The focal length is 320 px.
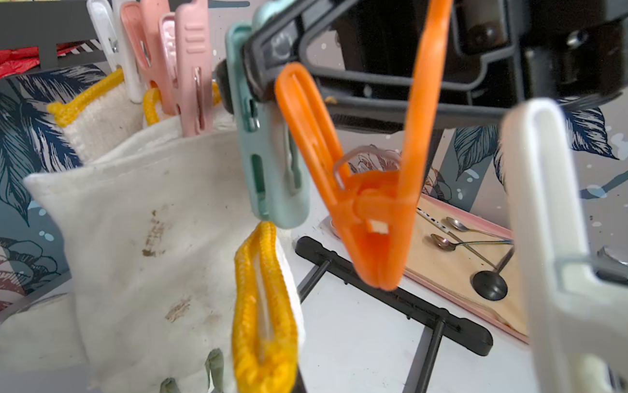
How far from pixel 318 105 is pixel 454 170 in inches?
29.66

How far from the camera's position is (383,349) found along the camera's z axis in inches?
18.84

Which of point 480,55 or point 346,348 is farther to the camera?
point 346,348

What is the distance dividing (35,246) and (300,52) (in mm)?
573

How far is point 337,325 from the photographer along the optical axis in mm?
494

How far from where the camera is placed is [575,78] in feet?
0.35

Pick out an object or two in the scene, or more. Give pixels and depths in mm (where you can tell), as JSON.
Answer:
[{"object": "pink clothespin", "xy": [194, 69]}, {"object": "yellow cuff", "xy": [264, 321]}, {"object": "canvas glove", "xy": [153, 255]}, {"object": "teal clothespin", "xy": [271, 166], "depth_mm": 95}]

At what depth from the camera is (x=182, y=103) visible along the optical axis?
130 millimetres

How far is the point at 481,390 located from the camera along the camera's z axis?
0.46m

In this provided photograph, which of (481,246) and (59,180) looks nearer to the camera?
(59,180)

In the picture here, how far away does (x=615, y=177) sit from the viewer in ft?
2.13

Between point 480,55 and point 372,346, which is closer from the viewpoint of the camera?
point 480,55

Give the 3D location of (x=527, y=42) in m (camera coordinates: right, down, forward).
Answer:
(0.060, -0.042, 0.102)

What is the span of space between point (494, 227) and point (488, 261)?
12.2 cm

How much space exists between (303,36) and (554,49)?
0.07 meters

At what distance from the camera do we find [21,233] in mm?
427

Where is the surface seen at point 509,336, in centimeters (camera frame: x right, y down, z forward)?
(28.7, 19.5, 54.1)

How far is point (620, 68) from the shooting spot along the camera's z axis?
101mm
